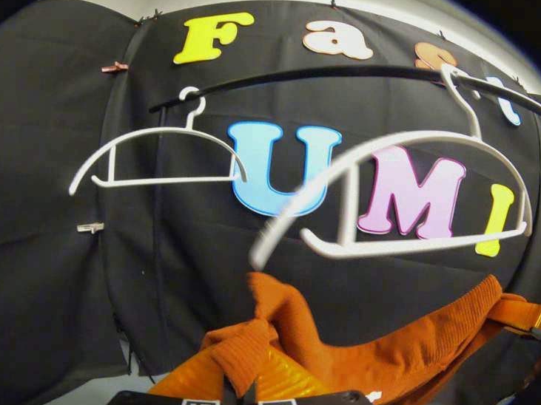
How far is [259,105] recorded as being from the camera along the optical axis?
0.673 m

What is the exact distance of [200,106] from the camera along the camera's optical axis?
1.305 feet

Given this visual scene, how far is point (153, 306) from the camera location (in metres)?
0.817

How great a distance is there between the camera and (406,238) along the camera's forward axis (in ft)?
2.188

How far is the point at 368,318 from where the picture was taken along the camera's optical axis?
2.330ft

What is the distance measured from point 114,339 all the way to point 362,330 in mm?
1110

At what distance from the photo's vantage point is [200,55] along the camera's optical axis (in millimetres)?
654

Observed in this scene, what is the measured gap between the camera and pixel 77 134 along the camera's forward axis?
1.919ft

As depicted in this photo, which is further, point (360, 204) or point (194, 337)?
point (194, 337)

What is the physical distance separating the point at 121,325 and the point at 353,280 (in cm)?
101.9

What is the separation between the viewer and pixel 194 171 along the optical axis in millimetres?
721

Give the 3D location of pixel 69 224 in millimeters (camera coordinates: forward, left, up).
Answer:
(595, 687, -62)

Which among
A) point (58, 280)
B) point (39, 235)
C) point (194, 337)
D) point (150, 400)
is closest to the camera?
point (150, 400)

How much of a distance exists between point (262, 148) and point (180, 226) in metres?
0.397

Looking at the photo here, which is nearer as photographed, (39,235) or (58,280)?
(39,235)

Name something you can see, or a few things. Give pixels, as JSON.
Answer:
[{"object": "bare white hanger", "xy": [396, 182]}]

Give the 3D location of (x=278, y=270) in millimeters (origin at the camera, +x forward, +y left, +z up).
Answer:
(728, -30, -244)

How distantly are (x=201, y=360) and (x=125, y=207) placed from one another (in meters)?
0.837
